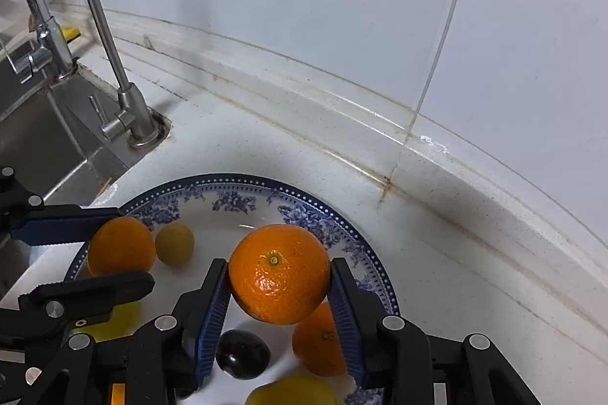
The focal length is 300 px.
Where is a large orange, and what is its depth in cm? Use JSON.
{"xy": [278, 268], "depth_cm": 10.1}
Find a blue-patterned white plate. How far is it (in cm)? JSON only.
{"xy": [221, 207], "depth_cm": 20.5}
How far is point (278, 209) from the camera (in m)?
0.20
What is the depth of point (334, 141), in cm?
23.6
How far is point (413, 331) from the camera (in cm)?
7.2
